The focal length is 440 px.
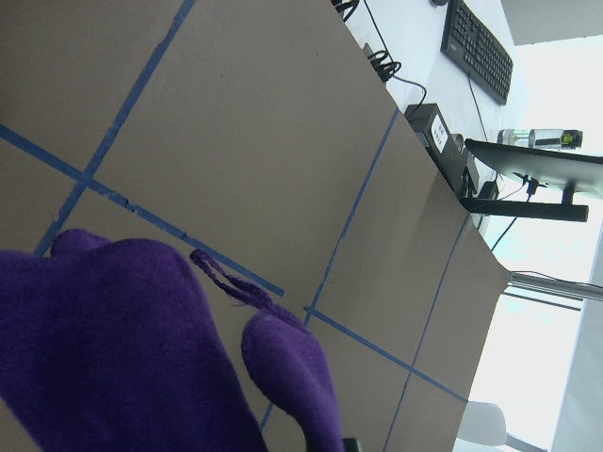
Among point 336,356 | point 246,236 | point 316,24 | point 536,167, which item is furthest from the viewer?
point 536,167

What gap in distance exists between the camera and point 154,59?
46.1 centimetres

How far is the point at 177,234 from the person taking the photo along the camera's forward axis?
0.509 m

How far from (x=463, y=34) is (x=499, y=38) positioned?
0.986ft

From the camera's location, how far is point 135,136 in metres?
0.457

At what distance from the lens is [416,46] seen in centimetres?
100.8

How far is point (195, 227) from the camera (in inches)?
20.68

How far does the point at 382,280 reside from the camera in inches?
33.41

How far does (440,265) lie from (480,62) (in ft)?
2.040

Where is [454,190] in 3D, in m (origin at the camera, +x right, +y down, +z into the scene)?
(0.393, -0.098, 1.128)

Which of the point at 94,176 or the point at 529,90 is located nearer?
the point at 94,176

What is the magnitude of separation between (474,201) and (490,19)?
0.556 meters

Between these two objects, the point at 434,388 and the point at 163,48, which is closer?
the point at 163,48

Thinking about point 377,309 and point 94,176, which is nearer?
point 94,176

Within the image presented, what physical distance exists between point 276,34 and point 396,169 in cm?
36.3

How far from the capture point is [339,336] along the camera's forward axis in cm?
77.0

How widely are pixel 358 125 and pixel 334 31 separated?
0.495 feet

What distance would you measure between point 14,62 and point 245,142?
25.9 centimetres

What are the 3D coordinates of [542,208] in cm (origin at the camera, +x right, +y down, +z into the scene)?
(57.9, -4.8, 105.6)

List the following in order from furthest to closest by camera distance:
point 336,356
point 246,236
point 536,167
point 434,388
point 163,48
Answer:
point 434,388 → point 536,167 → point 336,356 → point 246,236 → point 163,48

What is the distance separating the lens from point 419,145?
88.2cm

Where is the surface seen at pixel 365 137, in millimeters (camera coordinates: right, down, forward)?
(108, -156, 747)

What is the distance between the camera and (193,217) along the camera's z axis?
521 millimetres
